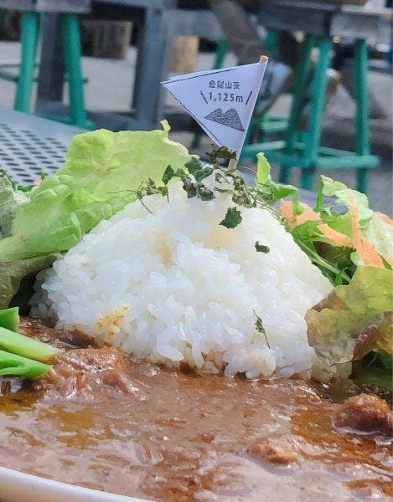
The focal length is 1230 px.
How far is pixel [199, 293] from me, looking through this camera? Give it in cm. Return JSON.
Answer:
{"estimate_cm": 48.8}
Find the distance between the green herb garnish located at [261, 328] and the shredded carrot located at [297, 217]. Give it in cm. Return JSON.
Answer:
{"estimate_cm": 9.2}
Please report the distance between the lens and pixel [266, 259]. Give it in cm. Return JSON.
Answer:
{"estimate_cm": 50.2}
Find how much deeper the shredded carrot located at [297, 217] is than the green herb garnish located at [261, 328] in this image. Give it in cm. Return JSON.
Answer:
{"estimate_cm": 7.7}
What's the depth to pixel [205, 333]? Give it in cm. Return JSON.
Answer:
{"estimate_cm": 47.9}
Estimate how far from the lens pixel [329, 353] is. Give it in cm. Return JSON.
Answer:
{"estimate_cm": 47.4}
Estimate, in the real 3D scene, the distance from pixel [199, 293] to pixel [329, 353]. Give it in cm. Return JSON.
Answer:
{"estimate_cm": 5.7}
